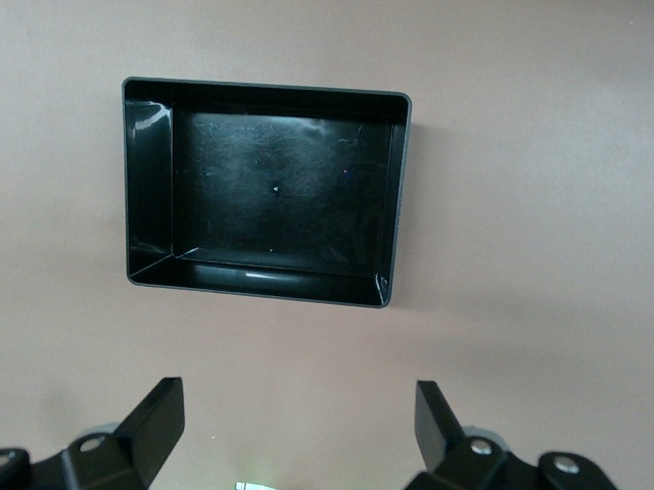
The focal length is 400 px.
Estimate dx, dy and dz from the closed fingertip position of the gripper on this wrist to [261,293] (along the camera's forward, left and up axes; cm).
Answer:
(31.8, 7.3, 0.3)

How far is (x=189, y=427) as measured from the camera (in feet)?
2.059

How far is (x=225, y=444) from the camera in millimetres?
629

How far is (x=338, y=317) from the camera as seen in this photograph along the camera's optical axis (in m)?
0.574

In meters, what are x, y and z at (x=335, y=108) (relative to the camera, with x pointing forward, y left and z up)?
(0.509, -0.008, 0.178)

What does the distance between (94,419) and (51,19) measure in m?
0.597

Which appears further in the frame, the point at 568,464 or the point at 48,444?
the point at 48,444

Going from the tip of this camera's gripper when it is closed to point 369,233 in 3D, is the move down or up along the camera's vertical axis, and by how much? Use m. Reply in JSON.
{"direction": "up", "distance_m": 0.078}

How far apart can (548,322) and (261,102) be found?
494 mm

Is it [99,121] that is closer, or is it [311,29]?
[311,29]

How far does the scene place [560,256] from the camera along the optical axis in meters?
0.533

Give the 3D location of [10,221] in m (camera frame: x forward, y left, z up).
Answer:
(0.584, 0.476, 0.038)

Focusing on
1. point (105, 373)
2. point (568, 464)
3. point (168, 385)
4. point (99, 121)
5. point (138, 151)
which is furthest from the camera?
point (105, 373)

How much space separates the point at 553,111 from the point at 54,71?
26.30 inches

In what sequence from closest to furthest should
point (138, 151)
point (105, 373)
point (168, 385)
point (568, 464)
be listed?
point (568, 464) < point (168, 385) < point (138, 151) < point (105, 373)

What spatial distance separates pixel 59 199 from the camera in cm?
57.2

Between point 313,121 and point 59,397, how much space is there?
1.952 feet

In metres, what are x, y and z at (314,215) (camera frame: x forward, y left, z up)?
(0.549, 0.021, 0.042)

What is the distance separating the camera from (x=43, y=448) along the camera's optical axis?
0.656m

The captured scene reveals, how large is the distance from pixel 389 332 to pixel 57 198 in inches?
20.55

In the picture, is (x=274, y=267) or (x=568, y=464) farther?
(x=274, y=267)

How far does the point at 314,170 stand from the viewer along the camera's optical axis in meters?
0.537

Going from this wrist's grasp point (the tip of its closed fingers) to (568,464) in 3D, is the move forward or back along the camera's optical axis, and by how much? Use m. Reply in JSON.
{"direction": "back", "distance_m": 0.069}

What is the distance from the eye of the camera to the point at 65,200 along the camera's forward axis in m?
0.572

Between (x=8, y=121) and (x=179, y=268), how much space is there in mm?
324

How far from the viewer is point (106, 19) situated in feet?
1.708

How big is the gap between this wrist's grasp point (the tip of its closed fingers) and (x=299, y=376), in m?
0.454
